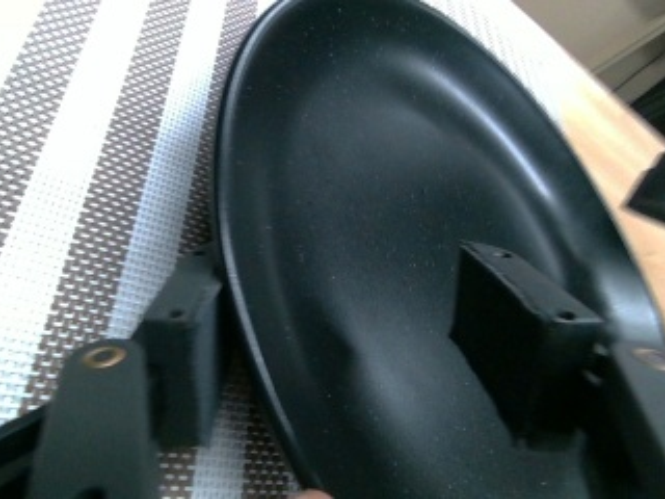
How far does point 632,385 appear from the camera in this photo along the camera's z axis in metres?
0.06

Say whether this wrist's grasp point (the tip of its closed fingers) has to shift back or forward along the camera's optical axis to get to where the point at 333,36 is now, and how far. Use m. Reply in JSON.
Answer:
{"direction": "forward", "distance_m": 0.021}

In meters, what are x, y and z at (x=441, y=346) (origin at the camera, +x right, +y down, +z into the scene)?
(0.031, 0.028, 0.131)

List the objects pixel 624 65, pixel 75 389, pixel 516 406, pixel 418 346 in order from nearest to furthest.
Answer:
1. pixel 75 389
2. pixel 516 406
3. pixel 418 346
4. pixel 624 65

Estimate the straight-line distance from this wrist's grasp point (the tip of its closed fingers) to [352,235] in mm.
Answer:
13

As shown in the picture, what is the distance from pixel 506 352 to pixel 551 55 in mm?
366

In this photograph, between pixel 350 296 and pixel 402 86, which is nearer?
pixel 350 296

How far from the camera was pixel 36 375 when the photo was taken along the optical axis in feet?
0.26

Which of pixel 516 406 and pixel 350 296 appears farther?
pixel 350 296

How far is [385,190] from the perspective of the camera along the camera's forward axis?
5.78 inches

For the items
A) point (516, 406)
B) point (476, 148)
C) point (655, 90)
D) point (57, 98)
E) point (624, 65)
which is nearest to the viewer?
point (516, 406)

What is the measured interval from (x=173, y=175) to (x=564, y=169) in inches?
7.14

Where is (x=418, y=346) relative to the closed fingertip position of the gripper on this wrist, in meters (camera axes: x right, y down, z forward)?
(0.020, 0.018, 0.008)

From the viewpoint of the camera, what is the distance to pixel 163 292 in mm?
70

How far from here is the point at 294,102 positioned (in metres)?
0.12

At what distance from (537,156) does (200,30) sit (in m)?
0.16

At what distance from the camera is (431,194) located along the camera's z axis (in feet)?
0.55

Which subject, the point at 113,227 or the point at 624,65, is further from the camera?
the point at 624,65

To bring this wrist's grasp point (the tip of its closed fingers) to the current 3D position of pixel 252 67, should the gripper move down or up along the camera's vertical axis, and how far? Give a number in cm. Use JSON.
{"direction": "up", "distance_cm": 4.5}

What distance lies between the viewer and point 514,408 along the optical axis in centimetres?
7.8

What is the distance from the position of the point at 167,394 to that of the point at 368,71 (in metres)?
0.13

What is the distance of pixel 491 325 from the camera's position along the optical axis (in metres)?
0.09

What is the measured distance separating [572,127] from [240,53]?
0.30 metres

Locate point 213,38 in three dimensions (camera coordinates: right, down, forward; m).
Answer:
(-0.038, -0.066, 0.139)

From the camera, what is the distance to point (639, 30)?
1.55 metres

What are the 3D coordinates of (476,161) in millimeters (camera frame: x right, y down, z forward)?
(61, -38, 196)

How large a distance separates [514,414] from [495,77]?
160mm
